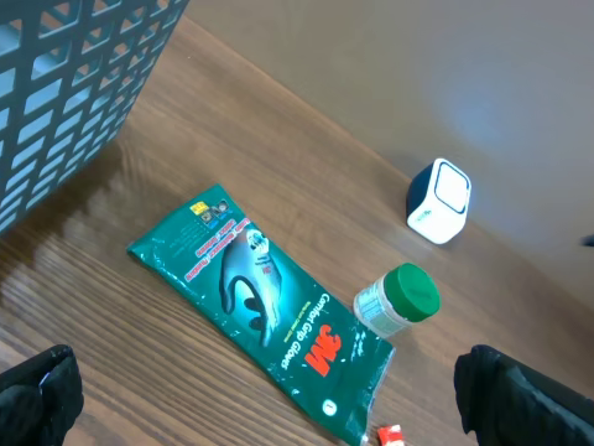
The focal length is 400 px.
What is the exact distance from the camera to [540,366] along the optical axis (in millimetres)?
680

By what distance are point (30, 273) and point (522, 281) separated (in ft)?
2.783

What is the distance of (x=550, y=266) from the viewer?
894 millimetres

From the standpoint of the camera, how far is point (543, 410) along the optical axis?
0.072 metres

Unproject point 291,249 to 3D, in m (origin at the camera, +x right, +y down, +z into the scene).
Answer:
(-0.008, 0.034, 0.508)

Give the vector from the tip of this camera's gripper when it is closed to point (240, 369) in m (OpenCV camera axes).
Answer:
(-0.048, 0.104, 0.281)

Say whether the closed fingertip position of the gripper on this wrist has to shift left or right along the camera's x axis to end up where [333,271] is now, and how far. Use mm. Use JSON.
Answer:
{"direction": "right", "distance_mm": 53}

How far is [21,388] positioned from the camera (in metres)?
0.071

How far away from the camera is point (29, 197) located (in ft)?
1.022

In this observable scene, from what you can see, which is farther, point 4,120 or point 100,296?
point 100,296

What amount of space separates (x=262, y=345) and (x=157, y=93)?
1.188ft

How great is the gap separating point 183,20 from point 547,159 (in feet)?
2.246

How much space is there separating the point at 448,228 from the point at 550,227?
0.941 ft

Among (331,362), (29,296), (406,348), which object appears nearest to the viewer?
(29,296)

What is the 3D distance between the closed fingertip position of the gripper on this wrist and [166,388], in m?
0.275

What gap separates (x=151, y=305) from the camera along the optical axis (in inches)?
14.24

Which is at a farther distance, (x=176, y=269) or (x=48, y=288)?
(x=176, y=269)

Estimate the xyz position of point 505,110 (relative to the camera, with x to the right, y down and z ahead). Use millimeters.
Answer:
(352, -190, 697)

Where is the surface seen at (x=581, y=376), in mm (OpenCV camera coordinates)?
(506, 273, 738)

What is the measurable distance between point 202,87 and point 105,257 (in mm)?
334

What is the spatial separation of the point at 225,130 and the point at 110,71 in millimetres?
290

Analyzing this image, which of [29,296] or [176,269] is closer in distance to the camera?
[29,296]

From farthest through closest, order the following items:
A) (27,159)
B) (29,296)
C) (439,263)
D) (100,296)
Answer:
(439,263) → (100,296) → (29,296) → (27,159)

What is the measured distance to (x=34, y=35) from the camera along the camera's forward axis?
170 mm

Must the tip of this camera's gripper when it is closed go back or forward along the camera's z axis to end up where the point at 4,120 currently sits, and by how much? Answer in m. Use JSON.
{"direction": "forward", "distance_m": 0.109}

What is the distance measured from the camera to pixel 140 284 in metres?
0.366

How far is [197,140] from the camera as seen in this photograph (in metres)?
0.525
